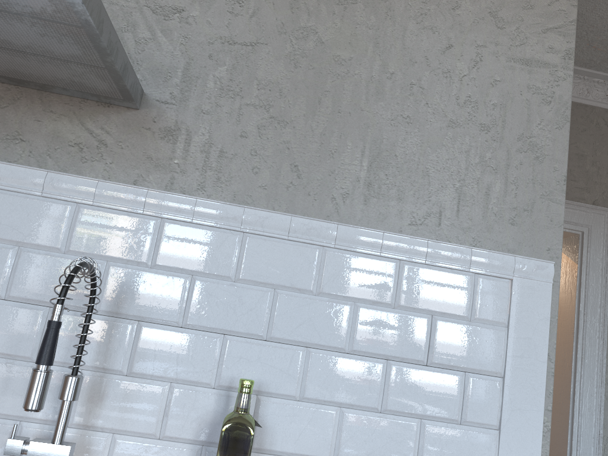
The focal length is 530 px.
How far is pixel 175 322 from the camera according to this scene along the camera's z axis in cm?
117

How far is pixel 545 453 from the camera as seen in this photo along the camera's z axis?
4.17ft

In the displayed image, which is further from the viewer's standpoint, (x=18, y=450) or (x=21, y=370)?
(x=21, y=370)

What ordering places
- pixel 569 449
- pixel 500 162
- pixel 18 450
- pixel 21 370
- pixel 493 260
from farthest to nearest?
1. pixel 569 449
2. pixel 500 162
3. pixel 493 260
4. pixel 21 370
5. pixel 18 450

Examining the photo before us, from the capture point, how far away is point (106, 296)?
1164 millimetres

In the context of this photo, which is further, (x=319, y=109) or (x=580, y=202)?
(x=580, y=202)

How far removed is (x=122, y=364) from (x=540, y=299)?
3.26 feet

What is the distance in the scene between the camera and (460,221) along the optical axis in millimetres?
1354

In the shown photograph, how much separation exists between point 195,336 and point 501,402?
2.40ft

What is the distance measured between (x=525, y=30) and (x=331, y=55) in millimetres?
565

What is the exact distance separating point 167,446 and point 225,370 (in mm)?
196

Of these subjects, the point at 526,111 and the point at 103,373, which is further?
the point at 526,111

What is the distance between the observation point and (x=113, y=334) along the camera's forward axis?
1.15m

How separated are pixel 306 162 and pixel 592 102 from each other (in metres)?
3.19

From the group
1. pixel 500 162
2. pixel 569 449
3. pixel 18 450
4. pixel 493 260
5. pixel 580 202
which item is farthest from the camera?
pixel 580 202

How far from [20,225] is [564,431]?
3.35 metres

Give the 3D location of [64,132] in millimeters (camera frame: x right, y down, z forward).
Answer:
(-629, -230, 1262)

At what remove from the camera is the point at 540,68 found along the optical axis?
1.47 m

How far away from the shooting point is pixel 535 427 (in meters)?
1.24

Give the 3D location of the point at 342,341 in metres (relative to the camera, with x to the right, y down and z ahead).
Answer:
(0.04, 0.26, 1.21)

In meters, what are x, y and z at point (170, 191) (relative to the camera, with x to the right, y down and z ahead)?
(-0.38, -0.09, 1.27)

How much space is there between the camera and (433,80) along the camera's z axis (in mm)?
1418

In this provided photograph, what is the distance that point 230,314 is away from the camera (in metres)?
1.19
